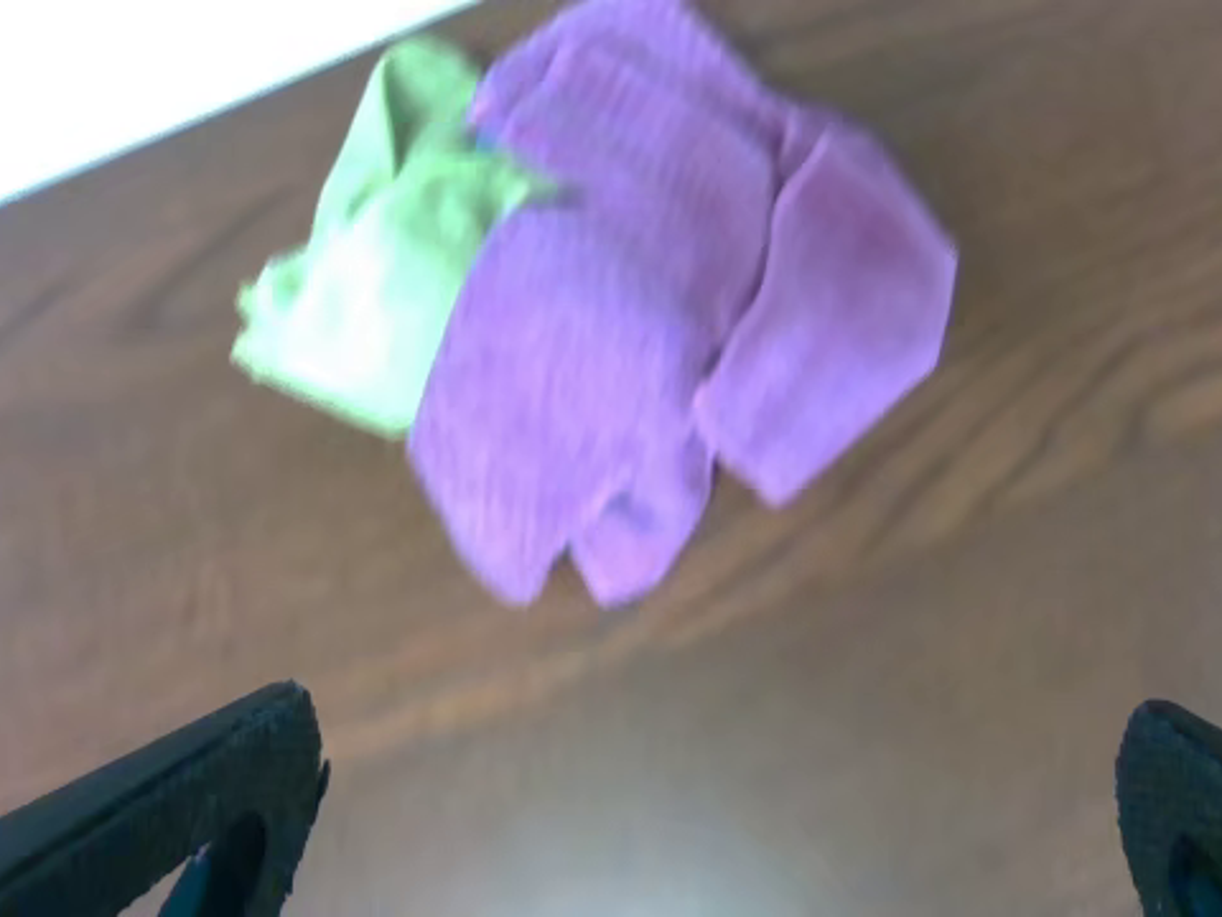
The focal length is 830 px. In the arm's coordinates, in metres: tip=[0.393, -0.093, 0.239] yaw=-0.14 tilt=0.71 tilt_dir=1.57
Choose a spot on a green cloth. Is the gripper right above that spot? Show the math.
Green cloth: pixel (350, 301)
Spot straight below the gripper: (786, 710)
Error right in the picture ≈ -0.158 m
Error up in the picture ≈ 0.145 m
Picture right, in the arm's axes = (cos(yaw), sin(yaw)) = (cos(-0.14), sin(-0.14)) = (0.990, -0.140)
Picture up, in the arm's axes = (-sin(yaw), cos(yaw)) = (0.140, 0.990)
Move = error right × picture right + error up × picture up = -0.158 × (0.990, -0.140) + 0.145 × (0.140, 0.990) = (-0.136, 0.166) m
Goal = tip + move = (0.393, -0.093) + (-0.136, 0.166) = (0.257, 0.073) m
Distance to move = √((-0.136)² + 0.166²) = 0.215 m
Lined up (within 0.02 m)? 0.215 ≥ 0.02, so no
